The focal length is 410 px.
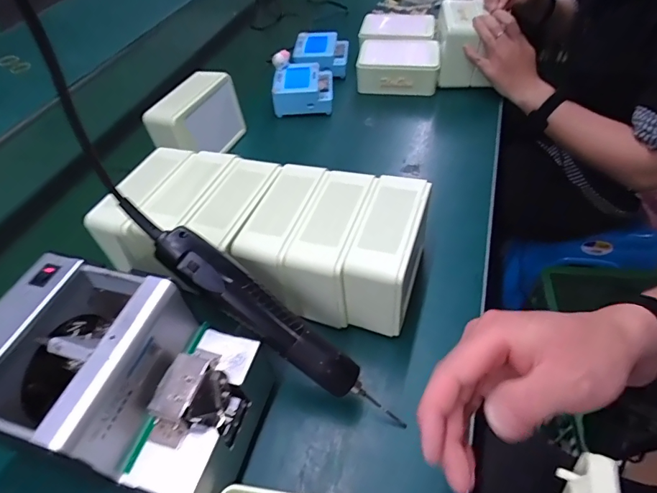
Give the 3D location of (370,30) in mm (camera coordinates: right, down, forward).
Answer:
(81, -414, 789)

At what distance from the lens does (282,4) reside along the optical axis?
104.3 cm

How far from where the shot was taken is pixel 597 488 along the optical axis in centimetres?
18.6

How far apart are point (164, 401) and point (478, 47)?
0.670 m

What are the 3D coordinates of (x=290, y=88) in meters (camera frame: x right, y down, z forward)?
(-0.064, -0.265, 0.687)

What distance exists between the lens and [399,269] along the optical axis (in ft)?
1.177

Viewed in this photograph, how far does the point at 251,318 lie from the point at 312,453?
0.429ft

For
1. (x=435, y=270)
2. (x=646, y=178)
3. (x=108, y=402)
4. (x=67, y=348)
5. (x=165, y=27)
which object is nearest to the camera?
(x=108, y=402)

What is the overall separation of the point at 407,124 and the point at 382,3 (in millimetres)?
493

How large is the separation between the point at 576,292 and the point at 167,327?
2.600 feet

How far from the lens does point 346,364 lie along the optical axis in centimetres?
35.1

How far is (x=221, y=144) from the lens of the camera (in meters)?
0.640

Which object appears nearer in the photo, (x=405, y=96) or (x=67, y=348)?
(x=67, y=348)

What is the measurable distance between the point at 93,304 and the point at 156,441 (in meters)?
0.129

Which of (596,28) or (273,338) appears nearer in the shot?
(273,338)

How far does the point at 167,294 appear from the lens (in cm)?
30.4

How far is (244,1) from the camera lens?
1.042 meters

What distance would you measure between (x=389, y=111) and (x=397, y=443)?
0.548 meters

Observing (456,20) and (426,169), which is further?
(456,20)

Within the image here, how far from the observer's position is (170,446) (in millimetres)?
289

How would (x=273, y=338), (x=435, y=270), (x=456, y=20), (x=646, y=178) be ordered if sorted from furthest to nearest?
1. (x=456, y=20)
2. (x=646, y=178)
3. (x=435, y=270)
4. (x=273, y=338)

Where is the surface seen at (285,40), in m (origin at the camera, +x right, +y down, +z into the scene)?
(-0.100, -0.476, 0.951)

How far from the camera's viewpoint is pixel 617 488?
18.2 cm
